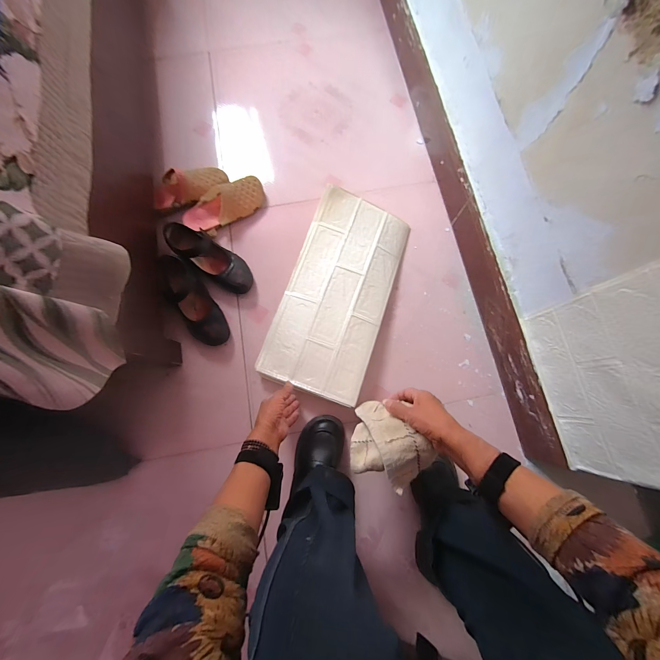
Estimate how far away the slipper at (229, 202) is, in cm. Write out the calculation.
Edge pixels: (185, 225), (262, 185)
Real size across the line of sight: about 23.5 cm
Size in the image = sqrt((262 - 185)^2 + (225 - 185)^2) = 87 px
Focal length: about 290 px
Distance = focal length * real size / size in the image = 290 * 23.5 / 87 = 78.3 cm
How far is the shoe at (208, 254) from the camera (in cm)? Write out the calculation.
Edge pixels: (164, 225), (252, 287)
Real size across the line of sight: about 27.3 cm
Size in the image = sqrt((252 - 164)^2 + (287 - 225)^2) = 108 px
Distance = focal length * real size / size in the image = 290 * 27.3 / 108 = 73.3 cm
